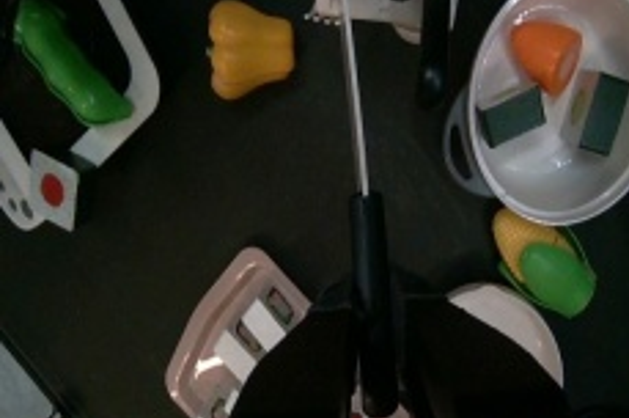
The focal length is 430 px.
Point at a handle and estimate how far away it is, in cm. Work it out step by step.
Position in the image: (454, 125)
Opposite edges: (442, 151), (471, 144)
Apparent size = √((471 - 442)² + (151 - 144)²) = 30 px
Real size ≈ 1.9 cm
Depth = focal length · real size / apparent size = 430 · 1.9 / 30 = 27.2 cm
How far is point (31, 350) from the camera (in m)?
0.418
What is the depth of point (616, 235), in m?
0.328
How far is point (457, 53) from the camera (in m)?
0.314
